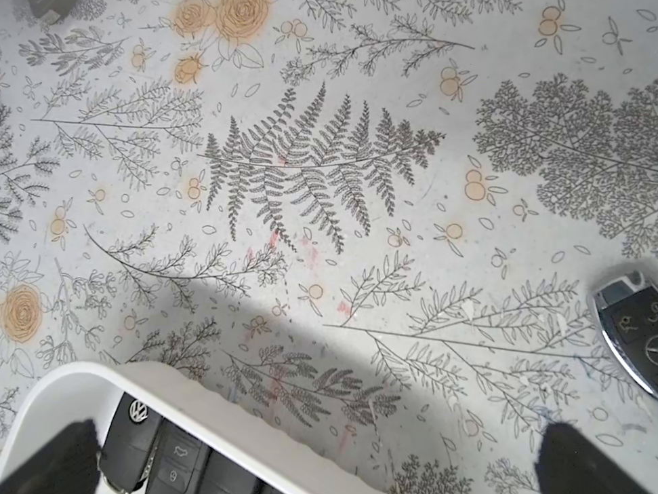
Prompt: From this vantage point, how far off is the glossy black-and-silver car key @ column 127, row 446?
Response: about 27.9 centimetres

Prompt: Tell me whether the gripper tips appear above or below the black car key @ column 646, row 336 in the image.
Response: below

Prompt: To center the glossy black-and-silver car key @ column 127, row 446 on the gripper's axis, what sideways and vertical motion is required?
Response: left 11.7 centimetres, down 16.9 centimetres

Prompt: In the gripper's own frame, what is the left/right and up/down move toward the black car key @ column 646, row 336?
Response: right 15.3 centimetres, down 6.4 centimetres

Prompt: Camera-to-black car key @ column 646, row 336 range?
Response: about 21.2 centimetres

